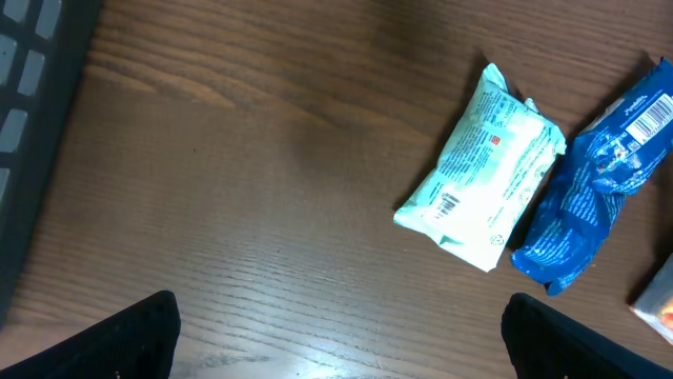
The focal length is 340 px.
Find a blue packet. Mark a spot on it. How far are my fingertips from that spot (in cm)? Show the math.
Where the fingertips would meet: pixel (335, 311), depth ≈ 9.5 cm
Blue packet: pixel (620, 148), depth ≈ 24.3 cm
Forward = object depth - fingertip depth = 24.3 - 9.5 = 14.8 cm
Right of the fingertips ≈ 20.4 cm
Down from the fingertips ≈ -6.4 cm
Total distance = sqrt(forward^2 + right^2 + down^2) = sqrt(14.8^2 + 20.4^2 + (-6.4)^2) = 26.0 cm
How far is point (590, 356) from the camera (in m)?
0.064
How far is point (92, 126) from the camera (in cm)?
25.5
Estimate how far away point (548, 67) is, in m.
0.270
